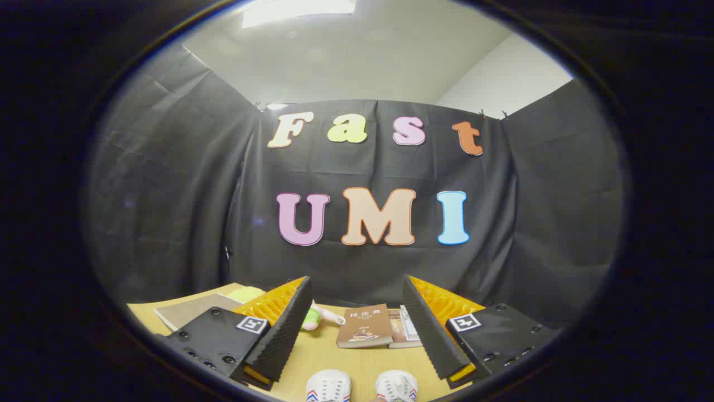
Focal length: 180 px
(1) Who's closer to the camera, the brown book near column 365, row 326 or the spot at pixel column 404, row 81?
Solution: brown book near column 365, row 326
(2) Compute the norm of the vector from the spot at pixel column 365, row 343 to the brown book near column 365, row 326. (Unit: cm)
Solution: 9.0
(3) Could you figure out which of the spot at pixel column 343, row 297 and the spot at pixel column 365, row 343 is farther away?
Solution: spot at pixel column 343, row 297
(4) Any idea how far the spot at pixel column 432, row 250 is from the spot at pixel column 327, row 271? (Unit: cm)
Solution: 55.0
(5) Does the spot at pixel column 217, row 254 appear closer to the camera than the spot at pixel column 415, row 114 in this picture? True or false?
Solution: True.
(6) Is the spot at pixel column 327, row 271 more than 40 centimeters from where the picture was taken? True or false?
Solution: True.
(7) Depth reading at the spot at pixel column 432, row 250? (Unit: cm)
Solution: 84.2
(8) Between the spot at pixel column 415, row 114 and the spot at pixel column 343, row 297, how far is it? (Unit: cm)
Solution: 132.7
